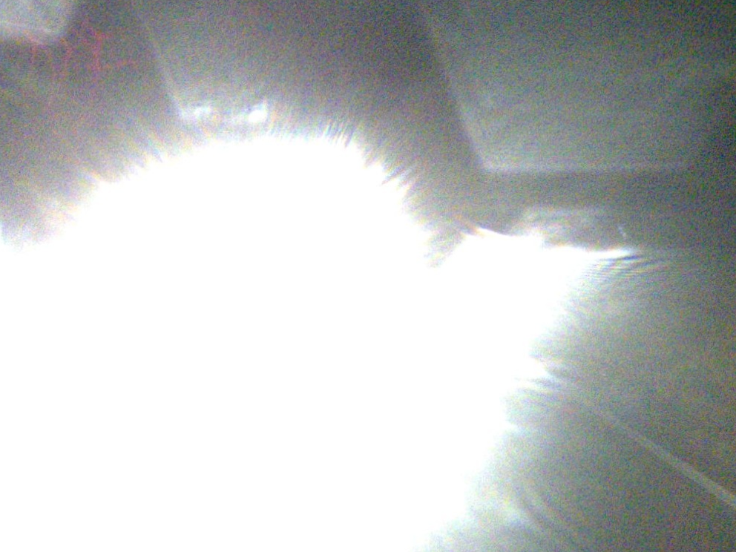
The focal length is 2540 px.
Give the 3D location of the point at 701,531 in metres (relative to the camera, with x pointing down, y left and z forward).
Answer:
(1.43, -1.87, 14.23)

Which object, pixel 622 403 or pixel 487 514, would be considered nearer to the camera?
pixel 487 514

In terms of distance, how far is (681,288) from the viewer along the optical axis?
1959 inches

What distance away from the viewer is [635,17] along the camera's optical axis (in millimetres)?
60926

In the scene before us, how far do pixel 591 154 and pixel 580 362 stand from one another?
4269cm

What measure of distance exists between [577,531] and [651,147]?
52289 millimetres

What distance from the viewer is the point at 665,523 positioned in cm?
1475

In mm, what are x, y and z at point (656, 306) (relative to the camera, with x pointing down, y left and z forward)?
(590, -5518, 48536)

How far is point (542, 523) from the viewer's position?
14.7m

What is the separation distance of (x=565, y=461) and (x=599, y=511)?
10.1 ft

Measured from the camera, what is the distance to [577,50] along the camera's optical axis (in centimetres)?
6887

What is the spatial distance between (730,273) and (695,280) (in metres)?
2.84

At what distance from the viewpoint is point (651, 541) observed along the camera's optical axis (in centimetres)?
1373

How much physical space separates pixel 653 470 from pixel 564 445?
2.21 meters

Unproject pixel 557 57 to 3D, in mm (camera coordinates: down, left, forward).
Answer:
(-5869, -5126, 68607)

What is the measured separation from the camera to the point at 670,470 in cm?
1830

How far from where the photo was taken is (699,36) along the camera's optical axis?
1921 inches

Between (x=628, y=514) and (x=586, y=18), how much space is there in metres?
48.7

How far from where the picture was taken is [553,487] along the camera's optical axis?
1708cm
